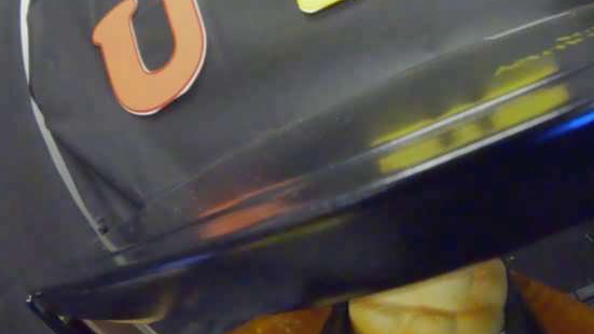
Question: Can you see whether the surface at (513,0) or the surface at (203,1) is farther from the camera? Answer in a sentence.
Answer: That's the surface at (203,1).

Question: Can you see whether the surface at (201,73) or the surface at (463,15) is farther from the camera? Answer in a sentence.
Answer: That's the surface at (201,73).

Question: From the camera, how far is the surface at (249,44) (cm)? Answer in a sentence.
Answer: It's about 53.7 centimeters away.

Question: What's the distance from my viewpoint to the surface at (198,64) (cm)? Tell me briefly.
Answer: 57.9 centimeters from the camera.

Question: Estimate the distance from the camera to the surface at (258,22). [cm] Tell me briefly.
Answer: Close to 52.1 centimeters.

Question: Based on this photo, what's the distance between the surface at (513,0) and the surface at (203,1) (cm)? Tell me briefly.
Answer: About 52.2 centimeters.

